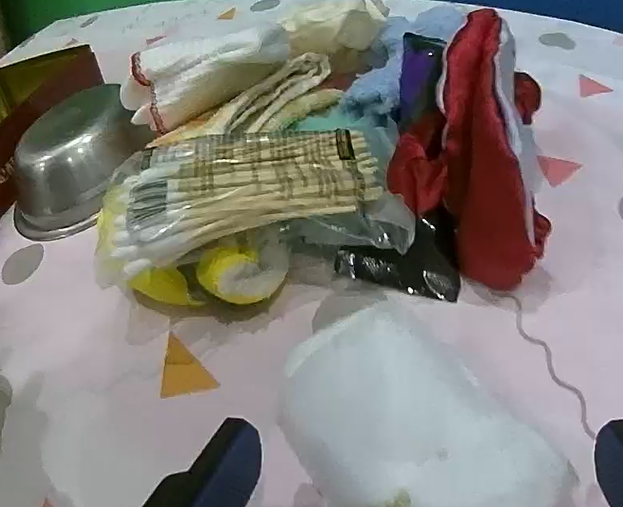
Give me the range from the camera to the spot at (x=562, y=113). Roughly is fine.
10 in.
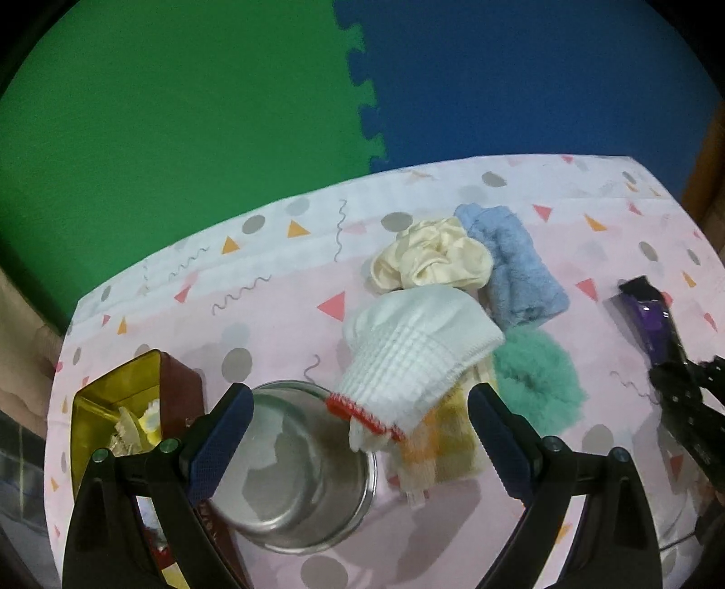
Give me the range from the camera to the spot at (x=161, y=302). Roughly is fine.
11 in.
